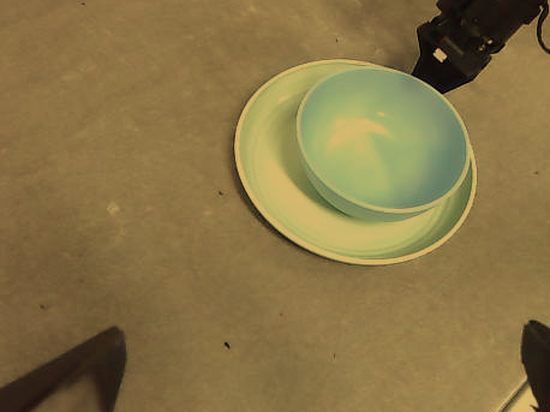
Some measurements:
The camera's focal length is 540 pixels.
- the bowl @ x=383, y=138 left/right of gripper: right
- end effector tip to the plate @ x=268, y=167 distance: 326 millimetres
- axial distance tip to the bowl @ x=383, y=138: 361 millimetres
